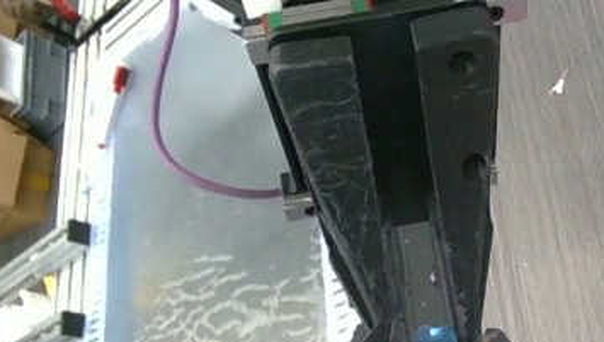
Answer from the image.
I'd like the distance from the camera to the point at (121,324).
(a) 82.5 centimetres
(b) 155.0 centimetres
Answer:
a
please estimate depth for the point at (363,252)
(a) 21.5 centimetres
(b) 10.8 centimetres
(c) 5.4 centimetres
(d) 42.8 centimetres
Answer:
a
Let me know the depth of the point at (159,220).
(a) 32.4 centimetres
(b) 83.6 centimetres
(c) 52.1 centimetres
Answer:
b
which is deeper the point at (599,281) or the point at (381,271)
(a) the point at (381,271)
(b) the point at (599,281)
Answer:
b
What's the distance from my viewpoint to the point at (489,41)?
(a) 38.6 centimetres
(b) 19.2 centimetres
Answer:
b
